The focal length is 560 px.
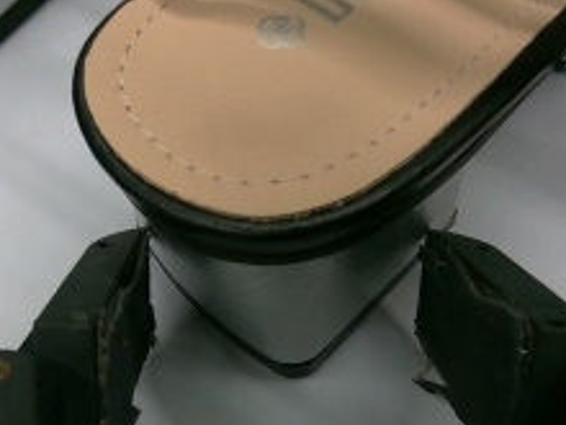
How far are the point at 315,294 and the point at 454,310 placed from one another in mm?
19

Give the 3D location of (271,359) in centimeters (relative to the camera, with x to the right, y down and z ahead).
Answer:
(-0.2, 2.8, 10.4)

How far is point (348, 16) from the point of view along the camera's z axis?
0.090m

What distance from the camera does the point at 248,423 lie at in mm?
102

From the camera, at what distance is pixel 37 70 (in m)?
0.143

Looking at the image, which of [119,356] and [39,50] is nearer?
[119,356]

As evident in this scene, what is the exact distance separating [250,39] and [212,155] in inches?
0.91

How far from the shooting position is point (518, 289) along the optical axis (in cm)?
6.9

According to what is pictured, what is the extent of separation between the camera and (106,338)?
6.2 centimetres

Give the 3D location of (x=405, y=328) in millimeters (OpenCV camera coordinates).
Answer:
(24, 23, 113)

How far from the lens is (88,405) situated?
6.0 centimetres

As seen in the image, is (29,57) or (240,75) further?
(29,57)

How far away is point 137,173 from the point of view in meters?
0.069

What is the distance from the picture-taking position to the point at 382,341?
0.366ft

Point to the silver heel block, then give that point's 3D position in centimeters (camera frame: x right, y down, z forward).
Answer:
[284,300], at (0.0, 1.2, 7.9)

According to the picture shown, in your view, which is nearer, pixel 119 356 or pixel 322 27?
pixel 119 356
